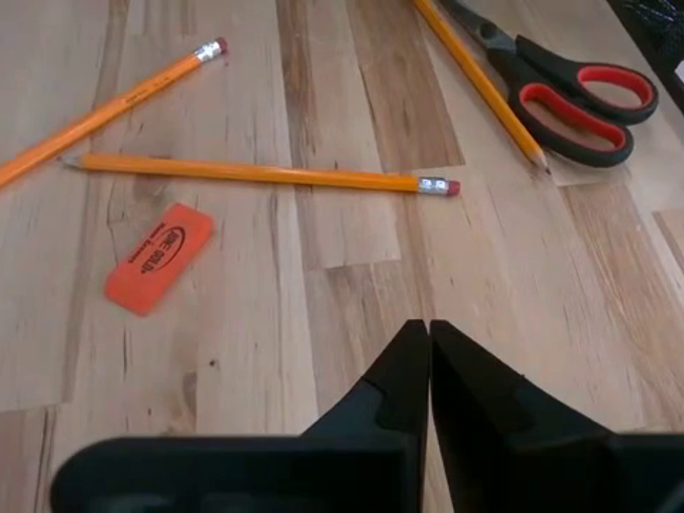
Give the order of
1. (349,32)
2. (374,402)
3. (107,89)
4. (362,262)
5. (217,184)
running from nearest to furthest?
1. (374,402)
2. (362,262)
3. (217,184)
4. (107,89)
5. (349,32)

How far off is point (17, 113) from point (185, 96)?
8.0 centimetres

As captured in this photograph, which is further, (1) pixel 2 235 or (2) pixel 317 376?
(1) pixel 2 235

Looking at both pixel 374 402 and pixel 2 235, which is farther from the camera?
pixel 2 235

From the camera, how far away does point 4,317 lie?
193mm

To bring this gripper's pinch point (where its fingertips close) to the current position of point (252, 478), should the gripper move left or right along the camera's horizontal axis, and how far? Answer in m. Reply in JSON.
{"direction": "left", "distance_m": 0.029}

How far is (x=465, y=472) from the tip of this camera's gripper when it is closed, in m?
0.039

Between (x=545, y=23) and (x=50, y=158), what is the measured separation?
0.295 metres

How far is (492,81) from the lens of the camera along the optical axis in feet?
0.855

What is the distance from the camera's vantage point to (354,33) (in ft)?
0.918

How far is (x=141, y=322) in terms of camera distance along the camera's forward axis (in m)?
0.191

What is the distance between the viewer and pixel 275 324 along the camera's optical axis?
0.190 m

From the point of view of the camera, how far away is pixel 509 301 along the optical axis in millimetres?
194

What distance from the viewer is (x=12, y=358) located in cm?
18.5

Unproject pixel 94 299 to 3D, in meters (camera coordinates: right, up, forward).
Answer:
(-0.099, -0.018, 0.196)

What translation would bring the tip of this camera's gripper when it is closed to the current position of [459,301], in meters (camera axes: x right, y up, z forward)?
(0.029, 0.000, 0.087)

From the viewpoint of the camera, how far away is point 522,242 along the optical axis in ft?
0.681

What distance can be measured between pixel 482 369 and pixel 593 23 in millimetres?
311

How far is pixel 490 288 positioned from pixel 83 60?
24.8 centimetres

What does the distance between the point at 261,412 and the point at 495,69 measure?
0.226m

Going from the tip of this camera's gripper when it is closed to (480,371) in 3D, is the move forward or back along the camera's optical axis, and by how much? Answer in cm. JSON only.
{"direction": "back", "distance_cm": 3.3}

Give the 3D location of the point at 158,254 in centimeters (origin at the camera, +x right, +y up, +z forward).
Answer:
(-7.6, 0.1, 20.2)

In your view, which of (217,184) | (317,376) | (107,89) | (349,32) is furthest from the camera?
(349,32)

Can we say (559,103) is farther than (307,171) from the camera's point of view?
Yes

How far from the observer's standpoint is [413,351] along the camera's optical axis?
8.5 cm

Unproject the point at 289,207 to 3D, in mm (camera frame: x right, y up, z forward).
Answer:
(-23, 23, 218)

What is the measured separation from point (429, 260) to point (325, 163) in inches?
2.83
